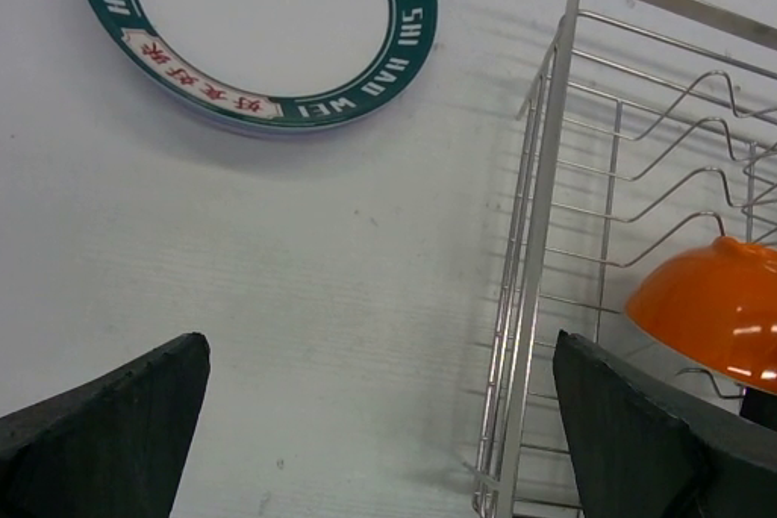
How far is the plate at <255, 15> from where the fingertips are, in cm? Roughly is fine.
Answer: About 28 cm.
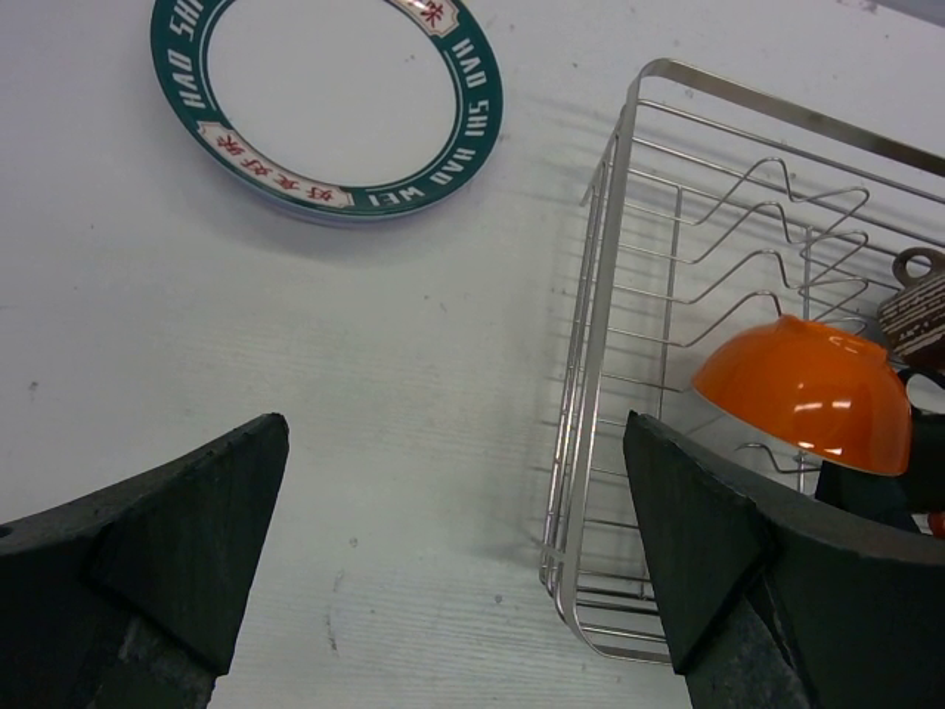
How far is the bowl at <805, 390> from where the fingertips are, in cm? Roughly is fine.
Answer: About 23 cm.
